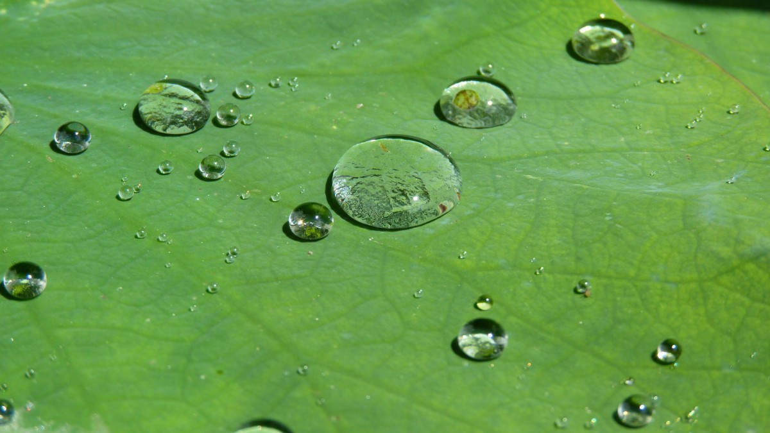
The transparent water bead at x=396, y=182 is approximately 1.1 centimeters in width.
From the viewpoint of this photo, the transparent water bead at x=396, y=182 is 8.5 centimeters away.
